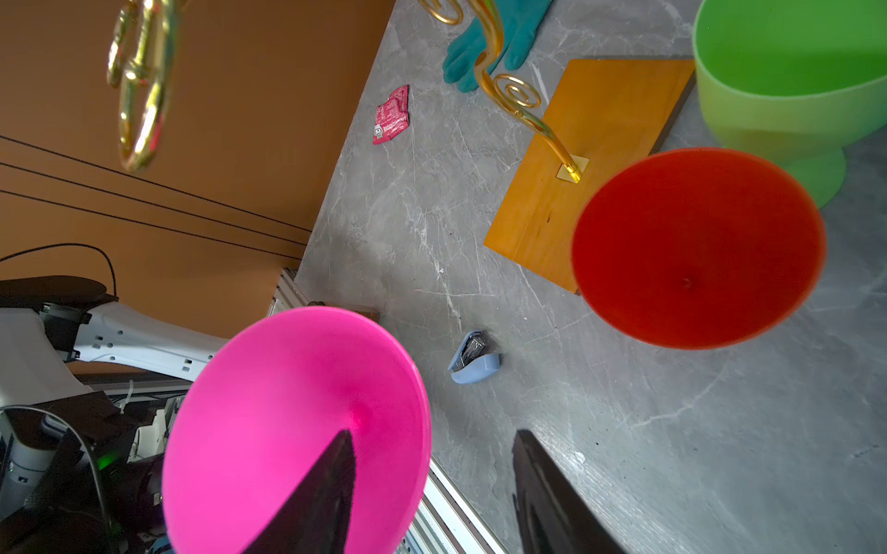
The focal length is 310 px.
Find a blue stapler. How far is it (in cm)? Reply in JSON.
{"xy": [472, 366], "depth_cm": 34.6}
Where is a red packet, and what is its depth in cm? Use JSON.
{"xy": [392, 118], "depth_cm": 55.4}
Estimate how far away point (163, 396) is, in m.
0.666
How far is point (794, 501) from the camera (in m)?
0.203
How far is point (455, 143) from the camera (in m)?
0.461
